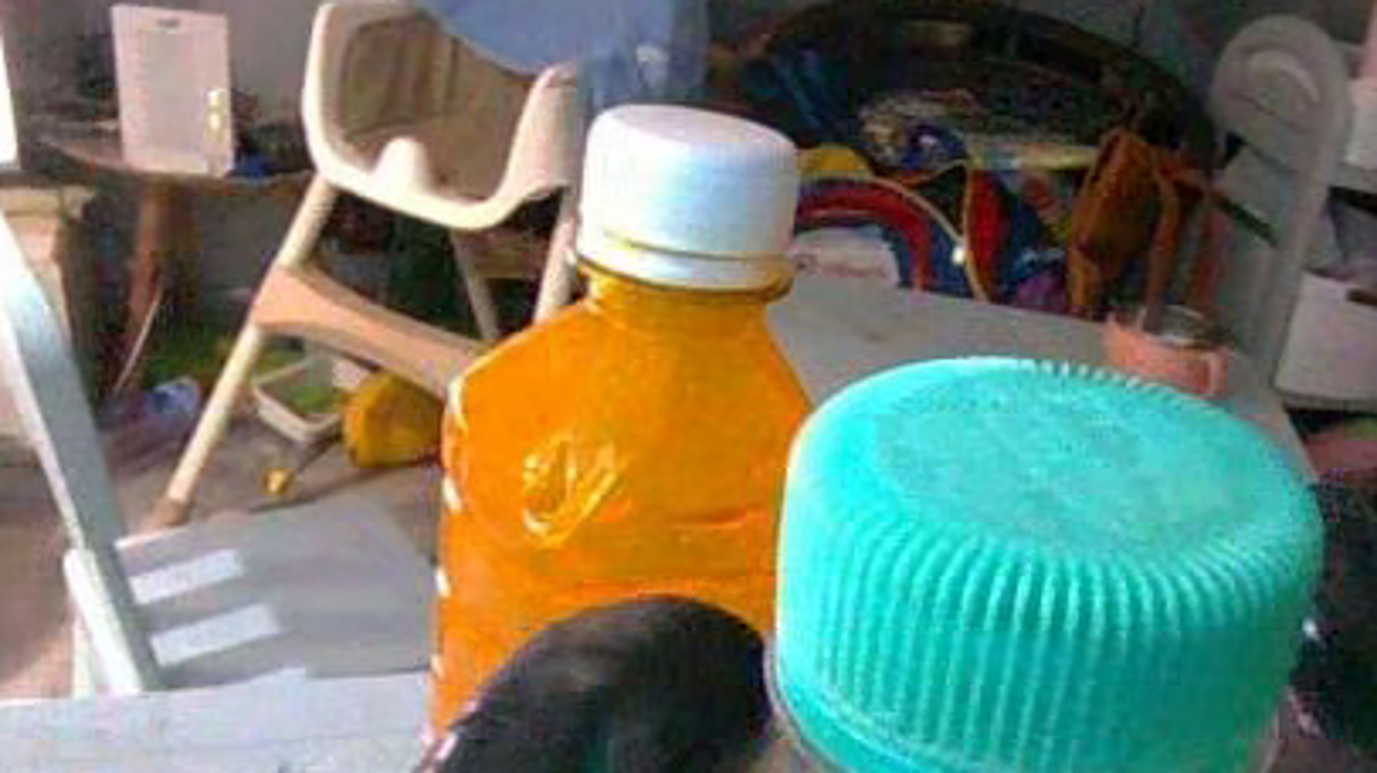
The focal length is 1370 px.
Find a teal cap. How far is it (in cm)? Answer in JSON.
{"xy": [1046, 567], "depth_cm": 6.8}
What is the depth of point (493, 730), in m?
0.072
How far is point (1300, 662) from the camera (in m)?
0.078
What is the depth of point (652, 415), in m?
0.177
